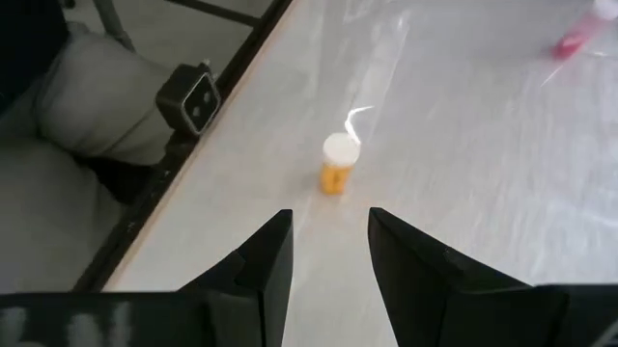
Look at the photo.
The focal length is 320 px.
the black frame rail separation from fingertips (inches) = 8.4
